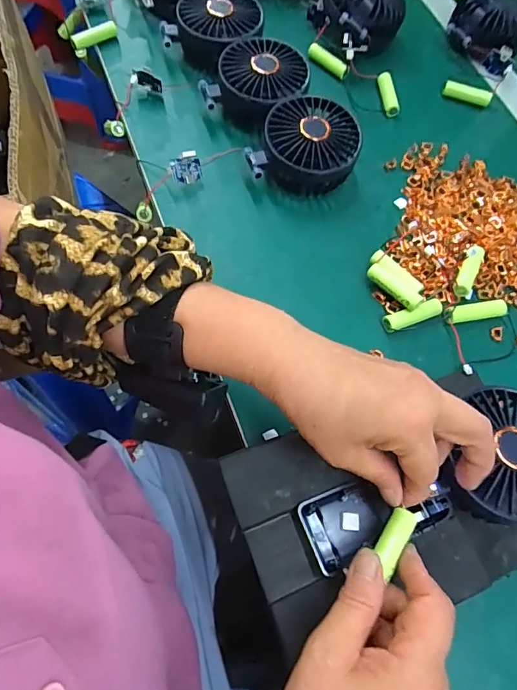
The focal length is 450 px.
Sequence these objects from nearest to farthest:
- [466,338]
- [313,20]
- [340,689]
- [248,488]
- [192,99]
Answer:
[340,689] < [248,488] < [466,338] < [192,99] < [313,20]

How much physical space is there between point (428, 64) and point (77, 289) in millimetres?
476

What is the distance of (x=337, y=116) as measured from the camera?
0.405 m

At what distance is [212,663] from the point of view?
0.430 m

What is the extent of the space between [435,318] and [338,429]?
185 mm

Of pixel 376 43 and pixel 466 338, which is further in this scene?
pixel 376 43

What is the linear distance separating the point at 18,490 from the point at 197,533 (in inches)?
13.90

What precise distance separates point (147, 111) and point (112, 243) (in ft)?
0.870

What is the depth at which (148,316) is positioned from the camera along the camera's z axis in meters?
0.255

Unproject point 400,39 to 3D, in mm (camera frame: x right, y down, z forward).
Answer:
(159, -342, 501)

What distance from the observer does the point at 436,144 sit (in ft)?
1.491

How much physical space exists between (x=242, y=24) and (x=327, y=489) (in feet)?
1.459

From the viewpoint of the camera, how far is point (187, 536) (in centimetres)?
49.0

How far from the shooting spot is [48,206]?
10.42 inches

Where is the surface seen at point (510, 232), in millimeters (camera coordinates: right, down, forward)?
(231, -103, 413)

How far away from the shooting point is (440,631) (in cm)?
21.7

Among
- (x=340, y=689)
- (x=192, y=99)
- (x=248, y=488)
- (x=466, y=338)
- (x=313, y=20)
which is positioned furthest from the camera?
(x=313, y=20)

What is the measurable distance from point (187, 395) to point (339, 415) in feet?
0.333

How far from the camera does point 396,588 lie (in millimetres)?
257

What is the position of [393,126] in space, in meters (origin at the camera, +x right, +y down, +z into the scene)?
(0.140, -0.226, 0.464)

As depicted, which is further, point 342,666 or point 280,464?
point 280,464

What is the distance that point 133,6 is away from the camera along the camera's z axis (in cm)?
48.9

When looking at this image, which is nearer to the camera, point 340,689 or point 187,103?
point 340,689
